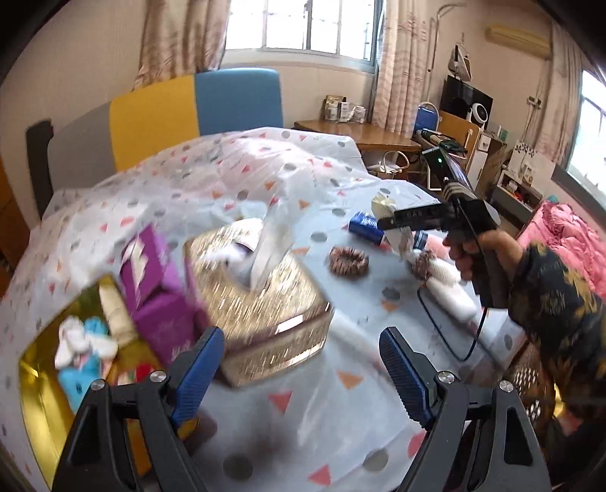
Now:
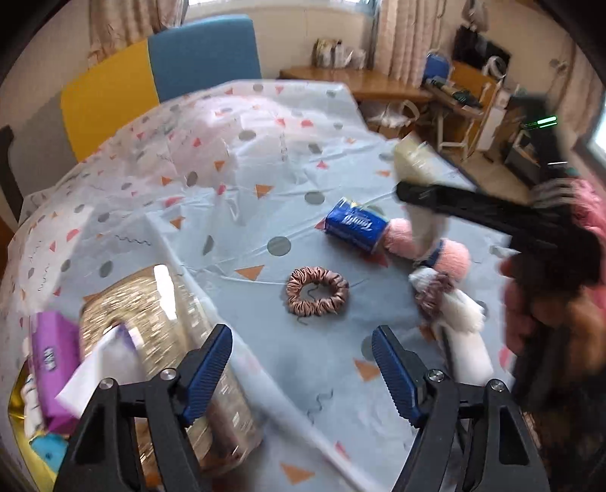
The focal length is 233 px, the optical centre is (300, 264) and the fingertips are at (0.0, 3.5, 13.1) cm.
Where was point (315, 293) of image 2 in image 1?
[347, 261]
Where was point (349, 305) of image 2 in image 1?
[370, 270]
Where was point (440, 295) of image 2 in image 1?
[427, 261]
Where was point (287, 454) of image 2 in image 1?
[342, 362]
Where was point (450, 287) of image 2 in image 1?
[433, 257]
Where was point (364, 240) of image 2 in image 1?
[375, 234]
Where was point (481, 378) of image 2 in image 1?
[464, 313]
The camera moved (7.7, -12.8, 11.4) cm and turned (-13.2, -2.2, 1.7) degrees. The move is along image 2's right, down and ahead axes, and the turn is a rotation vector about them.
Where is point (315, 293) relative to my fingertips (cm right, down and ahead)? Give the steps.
In image 1: (347, 261)
Lens distortion: small
With the camera's turn undone = (347, 261) rotated by (13.2, 2.2, -1.7) degrees = (357, 204)
Shift in y = 204 - 293 = -89 px
Pixels from centre = 204 - 264 = -60 px
Depth = (focal length × move down - pixels from centre × move ahead) / shift = (233 × (-12.8) - (-60) × 11.4) / (-89) = (-2982.4 - (-684)) / (-89) = -2298.4 / (-89) = 25.8 cm
Right of the camera = (x - centre x) × depth / focal length = (315 - 300) × 25.8 / 233 = 1.7 cm
Down from the camera = (y - centre y) × depth / focal length = (293 - 264) × 25.8 / 233 = 3.2 cm
From the fingertips = (right, down, depth) - fingertips = (1.7, 3.2, 25.8) - (0.0, 3.5, 13.1) = (1.7, -0.3, 12.7) cm
Between the fingers? no
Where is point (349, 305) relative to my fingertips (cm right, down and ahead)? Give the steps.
In image 1: (370, 270)
Lens distortion: small
With the camera's turn undone = (370, 270) rotated by (13.2, 2.2, -1.7) degrees = (381, 213)
Shift in y = 213 - 305 = -92 px
Pixels from centre = 213 - 264 = -51 px
Depth = (focal length × move down - pixels from centre × move ahead) / shift = (233 × (-12.8) - (-51) × 11.4) / (-92) = (-2982.4 - (-581.4)) / (-92) = -2401 / (-92) = 26.1 cm
Right of the camera ≈ 5.6 cm
Down from the camera ≈ 4.7 cm
From the fingertips = (right, down, depth) - fingertips = (5.6, 4.7, 26.1) - (0.0, 3.5, 13.1) = (5.6, 1.2, 13.0) cm
Between the fingers? no
